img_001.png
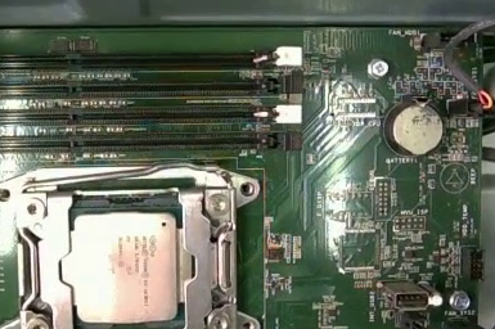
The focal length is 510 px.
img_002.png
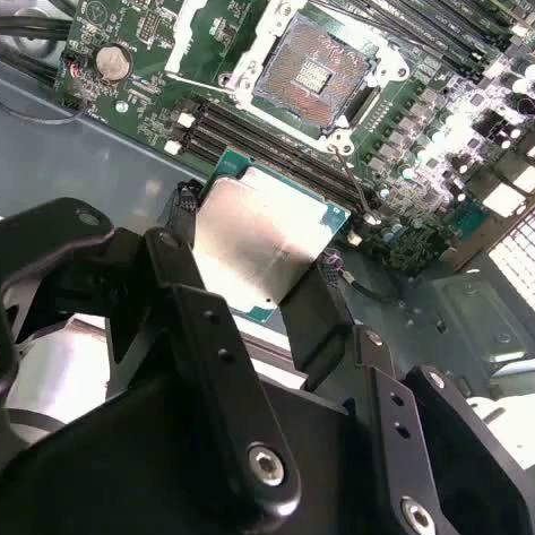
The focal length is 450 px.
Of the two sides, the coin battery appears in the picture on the left.
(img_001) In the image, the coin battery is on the right.
